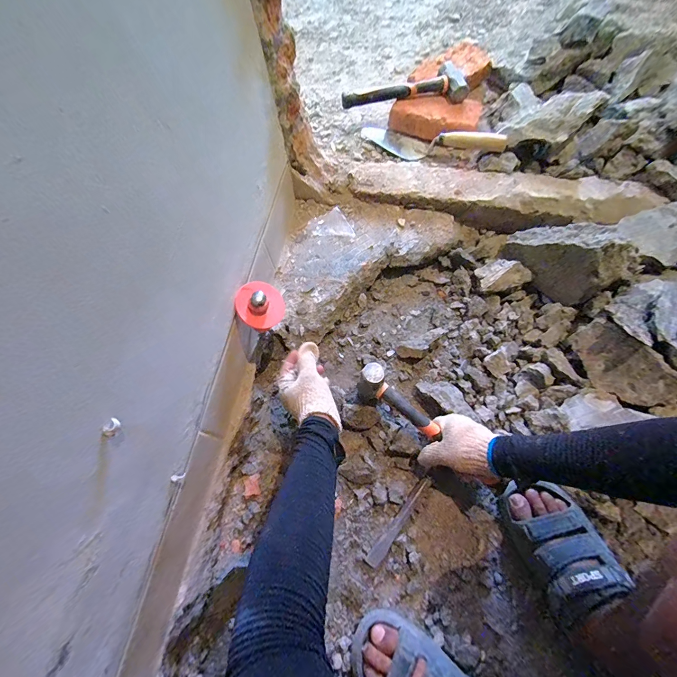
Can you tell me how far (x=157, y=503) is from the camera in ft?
1.282

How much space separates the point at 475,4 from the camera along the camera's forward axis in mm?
1044

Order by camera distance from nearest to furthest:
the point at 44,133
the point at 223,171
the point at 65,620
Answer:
the point at 44,133
the point at 65,620
the point at 223,171

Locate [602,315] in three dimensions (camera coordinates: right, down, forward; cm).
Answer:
(44.3, -3.8, 56.0)

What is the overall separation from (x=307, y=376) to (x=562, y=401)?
43.0 centimetres

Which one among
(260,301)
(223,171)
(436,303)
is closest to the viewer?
(223,171)

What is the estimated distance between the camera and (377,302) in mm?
721

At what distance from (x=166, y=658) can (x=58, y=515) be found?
36.9 centimetres

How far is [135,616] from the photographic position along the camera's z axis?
0.385m

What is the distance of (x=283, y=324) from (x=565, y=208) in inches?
24.72

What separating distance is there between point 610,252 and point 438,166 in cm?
39.5

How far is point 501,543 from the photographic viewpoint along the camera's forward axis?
54.0 centimetres

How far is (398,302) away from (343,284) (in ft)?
0.436

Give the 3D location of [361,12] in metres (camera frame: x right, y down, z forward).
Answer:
(0.072, -1.017, 1.040)

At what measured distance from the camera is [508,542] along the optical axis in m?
0.539

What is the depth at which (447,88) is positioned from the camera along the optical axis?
774mm

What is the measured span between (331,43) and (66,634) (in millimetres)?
1334

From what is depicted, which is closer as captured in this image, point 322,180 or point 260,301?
point 260,301

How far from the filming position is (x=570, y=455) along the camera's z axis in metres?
0.402

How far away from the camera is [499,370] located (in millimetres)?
624

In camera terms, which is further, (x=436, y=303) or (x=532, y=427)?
(x=436, y=303)

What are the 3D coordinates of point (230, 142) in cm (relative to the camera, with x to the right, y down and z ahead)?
(-14.2, -25.7, 43.8)

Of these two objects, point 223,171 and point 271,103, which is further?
point 271,103
